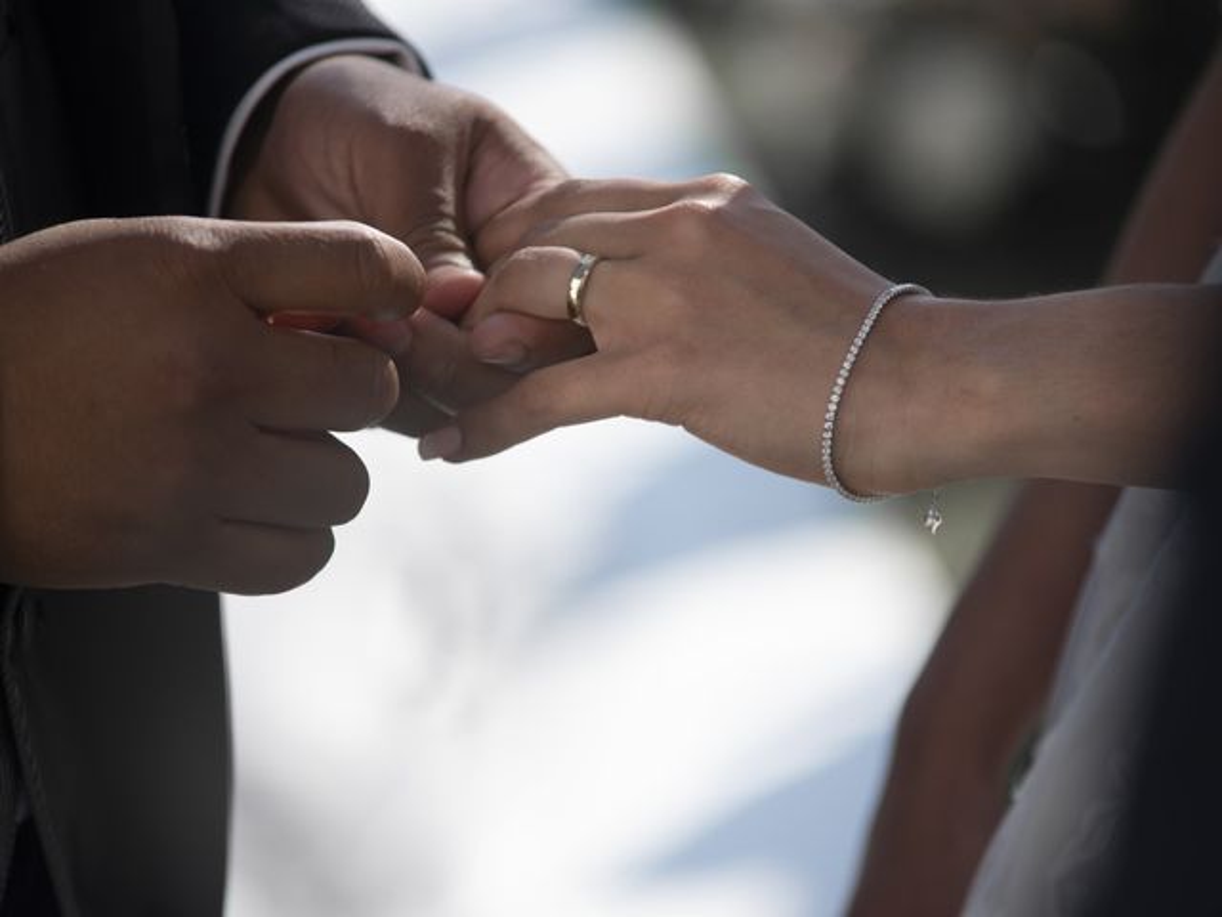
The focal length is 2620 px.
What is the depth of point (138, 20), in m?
0.757
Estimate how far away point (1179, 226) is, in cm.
85.3
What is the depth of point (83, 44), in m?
0.746
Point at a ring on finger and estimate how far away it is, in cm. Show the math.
Position in the image: (579, 287)
Opposite edges: (573, 323), (585, 253)
Apparent size = √((585 − 573)² + (323 − 253)²) = 71 px
Real size ≈ 2.0 cm
Depth = focal length × real size ÷ apparent size = 2620 × 2.0 ÷ 71 = 73.8 cm
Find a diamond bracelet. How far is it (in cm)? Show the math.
Position in the image: (839, 398)
Opposite edges: (858, 501), (875, 297)
Apparent size = √((875 − 858)² + (501 − 297)²) = 205 px
Real size ≈ 5.5 cm
Depth = focal length × real size ÷ apparent size = 2620 × 5.5 ÷ 205 = 70.3 cm
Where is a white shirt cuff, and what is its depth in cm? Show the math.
Position in the image: (273, 79)
Opposite edges: (209, 191), (390, 39)
Apparent size = √((390 − 209)² + (191 − 39)²) = 236 px
Real size ≈ 7.1 cm
Depth = focal length × real size ÷ apparent size = 2620 × 7.1 ÷ 236 = 78.8 cm
